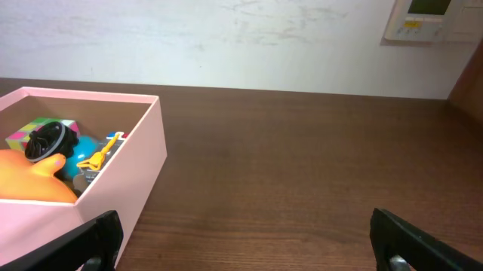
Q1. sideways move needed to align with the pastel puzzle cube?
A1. 0.277 m left.

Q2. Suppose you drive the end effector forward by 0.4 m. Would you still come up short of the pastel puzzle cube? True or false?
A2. False.

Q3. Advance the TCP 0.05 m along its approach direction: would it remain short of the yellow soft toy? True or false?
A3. True.

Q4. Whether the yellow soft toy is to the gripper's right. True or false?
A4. False.

